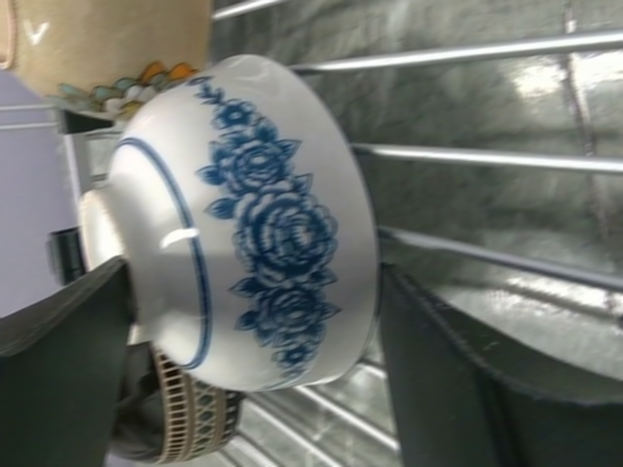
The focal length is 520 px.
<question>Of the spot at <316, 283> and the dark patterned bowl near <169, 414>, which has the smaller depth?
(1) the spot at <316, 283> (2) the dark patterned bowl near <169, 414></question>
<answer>(1) the spot at <316, 283></answer>
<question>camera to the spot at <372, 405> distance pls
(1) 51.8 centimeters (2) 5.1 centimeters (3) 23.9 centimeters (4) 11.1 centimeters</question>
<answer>(3) 23.9 centimeters</answer>
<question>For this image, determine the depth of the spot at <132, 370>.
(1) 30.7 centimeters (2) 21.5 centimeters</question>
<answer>(2) 21.5 centimeters</answer>
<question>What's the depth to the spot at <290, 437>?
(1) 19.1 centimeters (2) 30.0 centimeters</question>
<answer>(2) 30.0 centimeters</answer>
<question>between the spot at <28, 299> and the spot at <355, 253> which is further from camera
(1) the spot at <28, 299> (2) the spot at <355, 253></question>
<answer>(1) the spot at <28, 299></answer>
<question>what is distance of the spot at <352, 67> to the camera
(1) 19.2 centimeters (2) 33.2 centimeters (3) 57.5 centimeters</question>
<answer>(1) 19.2 centimeters</answer>
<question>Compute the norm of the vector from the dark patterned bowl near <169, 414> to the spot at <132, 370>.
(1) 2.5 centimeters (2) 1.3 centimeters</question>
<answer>(1) 2.5 centimeters</answer>
